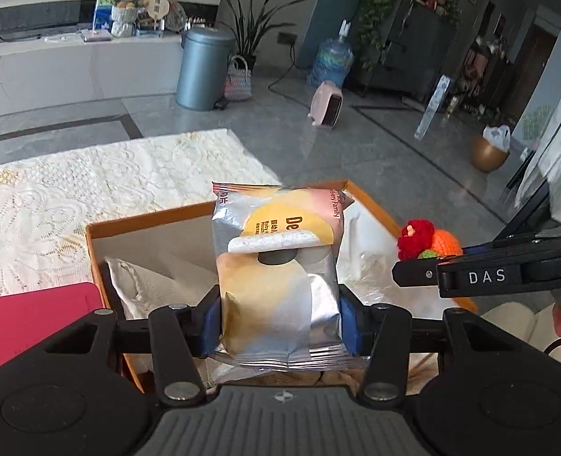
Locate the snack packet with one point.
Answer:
(277, 271)

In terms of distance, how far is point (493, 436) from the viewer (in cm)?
4.4

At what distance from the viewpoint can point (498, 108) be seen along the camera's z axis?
4.080m

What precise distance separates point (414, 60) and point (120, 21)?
237.0 cm

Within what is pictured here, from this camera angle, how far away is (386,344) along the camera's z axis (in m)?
0.079

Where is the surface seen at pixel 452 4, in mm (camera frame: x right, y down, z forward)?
(1675, -2132, 2447)

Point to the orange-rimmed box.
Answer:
(145, 221)

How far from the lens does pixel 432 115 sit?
2.716 m

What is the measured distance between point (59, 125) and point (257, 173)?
1.149m

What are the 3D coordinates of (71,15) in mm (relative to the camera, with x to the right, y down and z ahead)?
(-1044, -1031, 1196)

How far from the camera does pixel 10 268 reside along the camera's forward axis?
269mm

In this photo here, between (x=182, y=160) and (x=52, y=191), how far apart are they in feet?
0.701

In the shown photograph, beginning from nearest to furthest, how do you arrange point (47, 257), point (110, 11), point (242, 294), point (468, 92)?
point (242, 294) → point (47, 257) → point (110, 11) → point (468, 92)

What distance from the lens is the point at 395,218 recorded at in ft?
4.458

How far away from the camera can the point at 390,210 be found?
1.385m

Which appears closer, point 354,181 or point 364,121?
point 354,181

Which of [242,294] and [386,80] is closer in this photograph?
[242,294]

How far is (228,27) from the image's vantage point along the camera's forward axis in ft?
5.721

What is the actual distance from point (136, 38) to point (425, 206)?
1603mm
